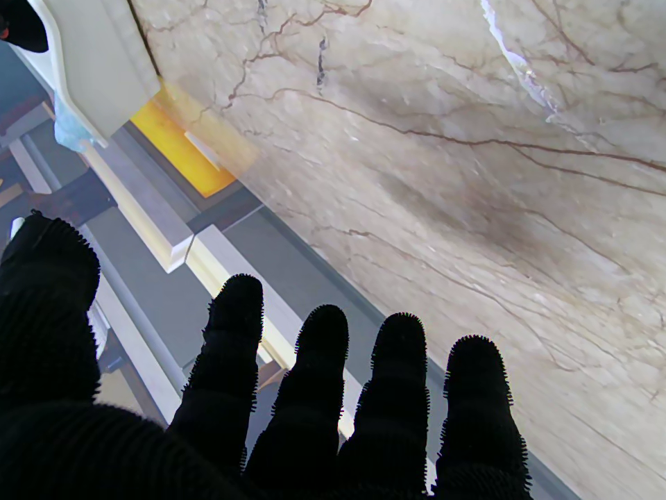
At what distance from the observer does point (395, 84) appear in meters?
0.195

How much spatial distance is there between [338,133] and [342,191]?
6.9 centimetres

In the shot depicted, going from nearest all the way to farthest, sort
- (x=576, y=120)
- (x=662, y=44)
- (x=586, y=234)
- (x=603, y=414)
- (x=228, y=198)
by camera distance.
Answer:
(x=662, y=44)
(x=576, y=120)
(x=586, y=234)
(x=603, y=414)
(x=228, y=198)

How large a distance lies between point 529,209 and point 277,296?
36.0 cm

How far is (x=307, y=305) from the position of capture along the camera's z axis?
488 mm

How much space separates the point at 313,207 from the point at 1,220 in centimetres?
57.2

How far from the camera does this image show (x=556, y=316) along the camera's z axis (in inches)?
8.85

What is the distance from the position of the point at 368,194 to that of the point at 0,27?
0.419 m

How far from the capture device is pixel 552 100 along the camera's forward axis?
0.468 feet

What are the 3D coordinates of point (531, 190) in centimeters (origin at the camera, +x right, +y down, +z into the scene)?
(8.5, -2.5, 17.6)

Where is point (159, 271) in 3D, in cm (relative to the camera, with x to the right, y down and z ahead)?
(-25.2, 3.1, 52.1)

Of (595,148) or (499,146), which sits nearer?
(595,148)

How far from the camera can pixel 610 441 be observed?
26.9 cm

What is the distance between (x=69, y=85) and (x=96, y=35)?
0.219 ft

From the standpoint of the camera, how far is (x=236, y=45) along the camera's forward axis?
292 mm

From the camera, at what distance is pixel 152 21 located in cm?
40.1

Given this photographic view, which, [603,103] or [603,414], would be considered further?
[603,414]

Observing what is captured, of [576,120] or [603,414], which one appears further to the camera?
[603,414]

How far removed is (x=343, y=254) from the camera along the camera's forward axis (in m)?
0.445

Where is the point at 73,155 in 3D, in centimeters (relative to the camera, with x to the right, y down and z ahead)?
(-48.4, -17.7, 65.5)

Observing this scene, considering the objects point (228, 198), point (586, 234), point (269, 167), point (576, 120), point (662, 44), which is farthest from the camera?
point (228, 198)

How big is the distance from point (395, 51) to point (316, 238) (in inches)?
12.67

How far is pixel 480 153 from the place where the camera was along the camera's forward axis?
0.607 ft
